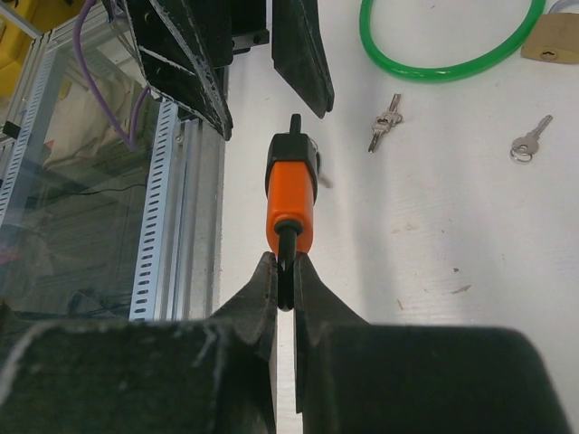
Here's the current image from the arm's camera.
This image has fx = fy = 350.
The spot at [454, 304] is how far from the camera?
0.281 metres
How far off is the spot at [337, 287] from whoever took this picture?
0.325 metres
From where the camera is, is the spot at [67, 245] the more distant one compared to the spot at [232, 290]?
yes
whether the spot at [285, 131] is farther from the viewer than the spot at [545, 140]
yes
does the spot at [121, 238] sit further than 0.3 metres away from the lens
yes
